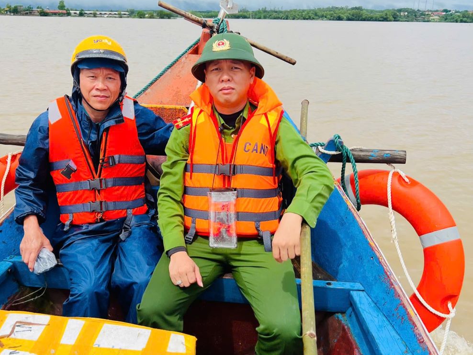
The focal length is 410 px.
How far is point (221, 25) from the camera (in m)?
5.582
